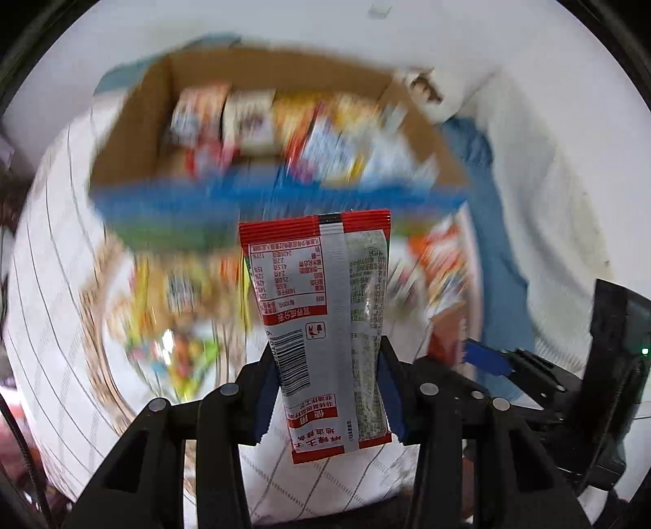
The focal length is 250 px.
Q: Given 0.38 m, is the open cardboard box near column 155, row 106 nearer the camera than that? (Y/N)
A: Y
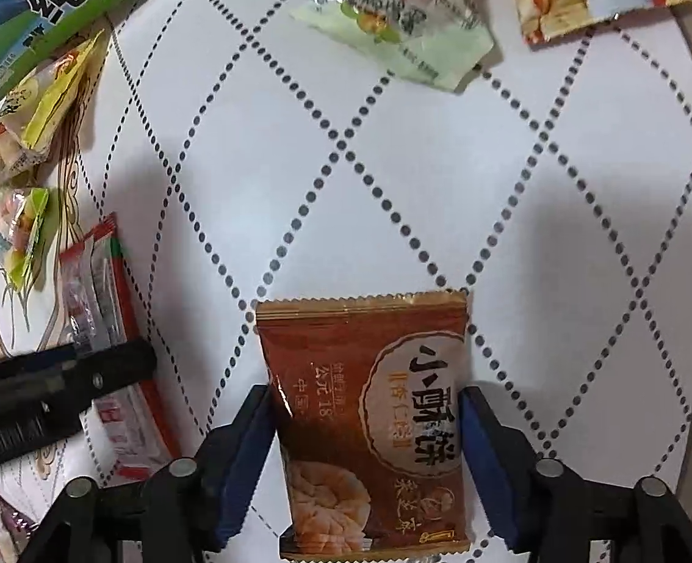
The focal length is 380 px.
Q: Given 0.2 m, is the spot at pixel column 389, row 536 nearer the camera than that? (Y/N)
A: Y
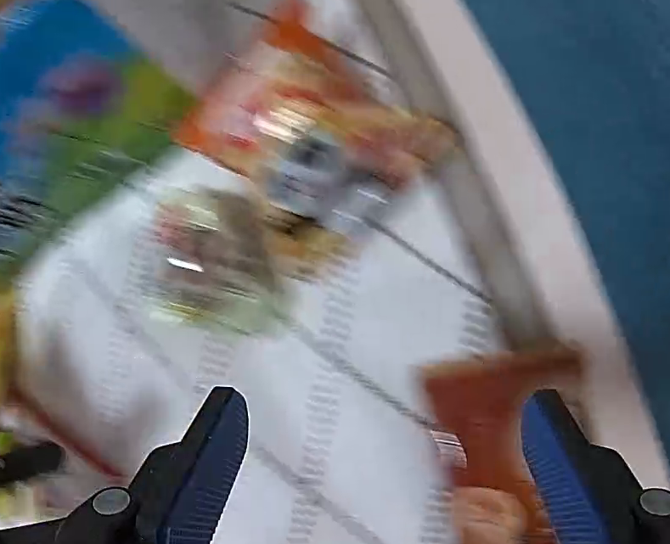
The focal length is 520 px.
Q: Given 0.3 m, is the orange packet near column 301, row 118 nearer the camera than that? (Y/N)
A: Y
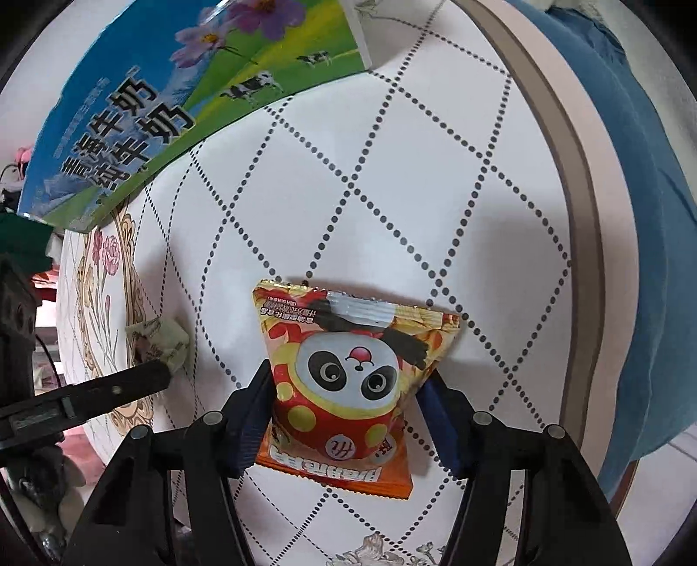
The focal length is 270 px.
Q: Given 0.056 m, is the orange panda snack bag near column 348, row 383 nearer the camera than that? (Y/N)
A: N
